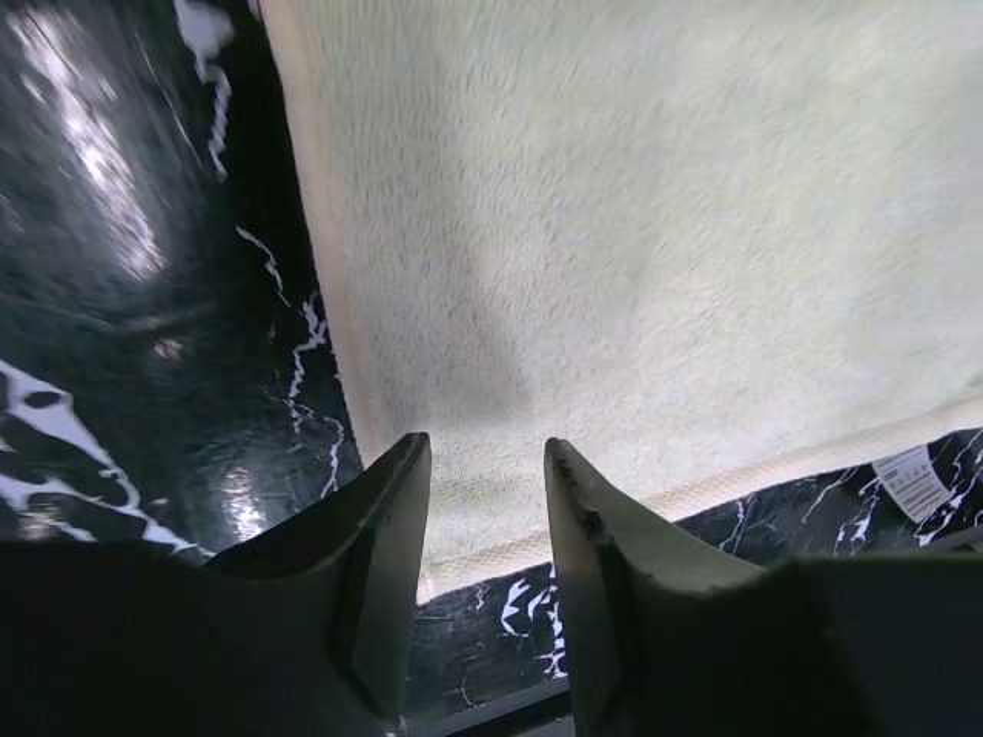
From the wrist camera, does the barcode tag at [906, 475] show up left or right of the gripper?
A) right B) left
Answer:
A
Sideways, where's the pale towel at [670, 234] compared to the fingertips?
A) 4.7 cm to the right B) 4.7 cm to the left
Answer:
A
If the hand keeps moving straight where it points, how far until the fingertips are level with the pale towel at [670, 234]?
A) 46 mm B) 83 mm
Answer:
A
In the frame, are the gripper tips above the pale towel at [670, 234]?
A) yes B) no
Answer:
B
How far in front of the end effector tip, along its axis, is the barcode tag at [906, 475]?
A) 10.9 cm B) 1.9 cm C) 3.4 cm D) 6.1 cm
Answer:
D
